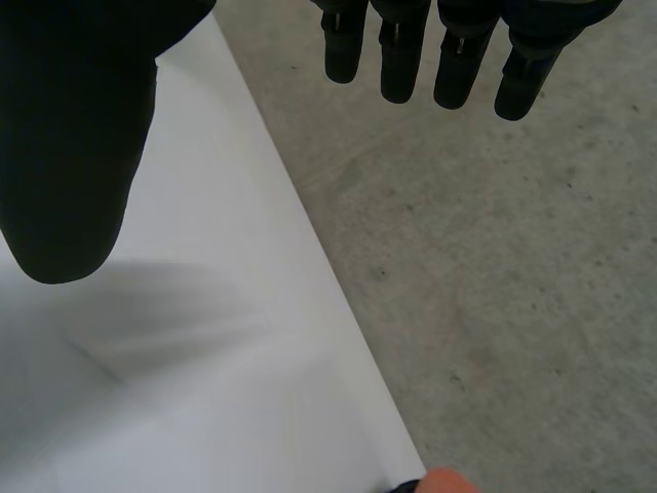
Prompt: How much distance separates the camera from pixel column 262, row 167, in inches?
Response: Roughly 24.9 inches from the viewpoint.

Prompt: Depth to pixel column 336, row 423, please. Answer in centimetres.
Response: Pixel column 336, row 423 sits about 43.3 centimetres away.

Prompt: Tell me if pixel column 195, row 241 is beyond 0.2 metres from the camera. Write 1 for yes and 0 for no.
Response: 1

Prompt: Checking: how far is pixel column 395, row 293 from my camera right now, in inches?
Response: About 26.7 inches.

